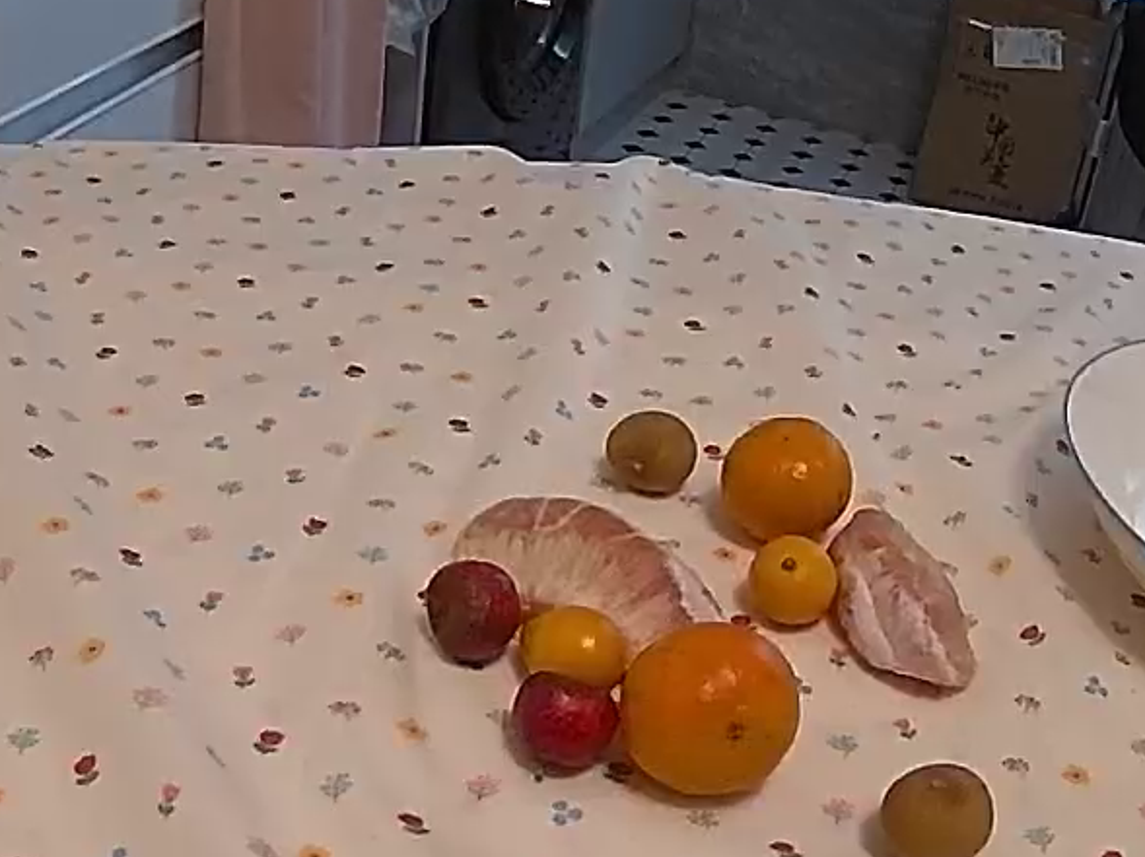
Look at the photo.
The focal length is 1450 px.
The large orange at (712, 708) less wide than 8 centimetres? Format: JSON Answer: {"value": true}
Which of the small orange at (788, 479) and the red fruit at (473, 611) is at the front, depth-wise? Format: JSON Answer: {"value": "red fruit"}
